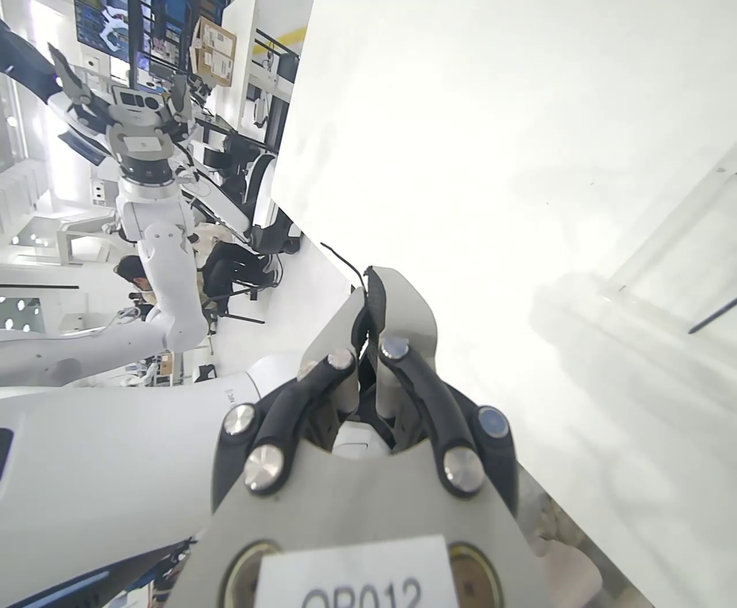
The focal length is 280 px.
### Give an estimate of the distance between pixel (x=489, y=112) and pixel (x=144, y=511). Answer in meters.
0.560 meters or so.

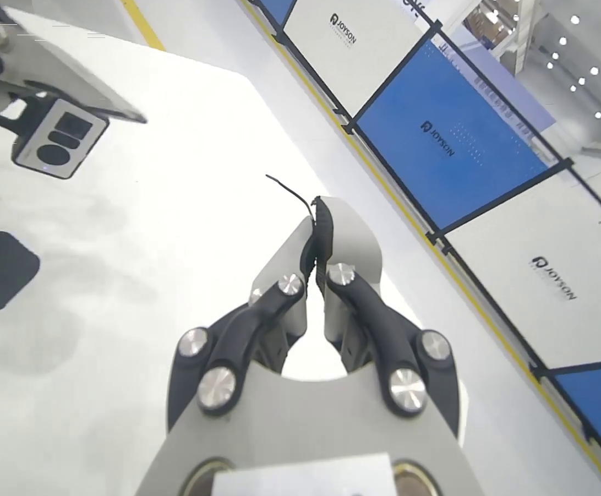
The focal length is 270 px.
### Give an estimate of the distance between the table seen at (x=157, y=173) and pixel (x=415, y=200). Answer in meters.
2.209 meters or so.

